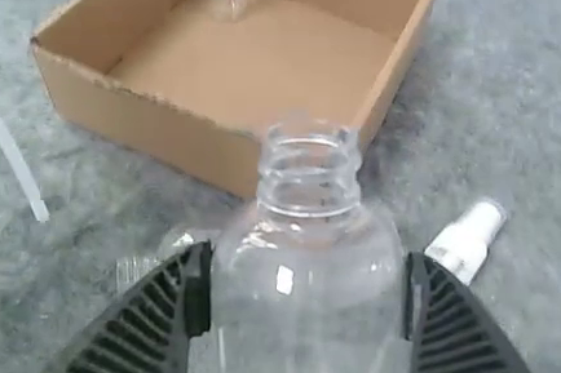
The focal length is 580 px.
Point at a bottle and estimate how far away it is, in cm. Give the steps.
Pixel: (306, 275)
Opposite edges: (212, 294), (402, 294)
Size in the image = 402 - 212 = 190 px
True size ≈ 4.1 cm
Distance from the camera = focal length × true size / size in the image = 580 × 4.1 / 190 = 12.5 cm
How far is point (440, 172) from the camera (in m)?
0.311
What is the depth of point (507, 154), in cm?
32.3
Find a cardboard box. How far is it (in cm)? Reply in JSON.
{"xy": [142, 67], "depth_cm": 34.2}
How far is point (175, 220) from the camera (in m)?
0.284
